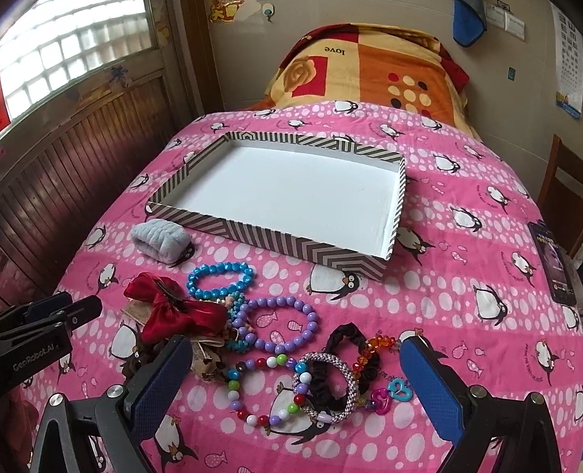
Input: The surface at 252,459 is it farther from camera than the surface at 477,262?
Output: No
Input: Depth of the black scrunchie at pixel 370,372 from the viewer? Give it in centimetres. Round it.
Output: About 17 cm
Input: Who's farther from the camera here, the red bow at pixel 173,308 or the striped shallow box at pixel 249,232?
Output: The striped shallow box
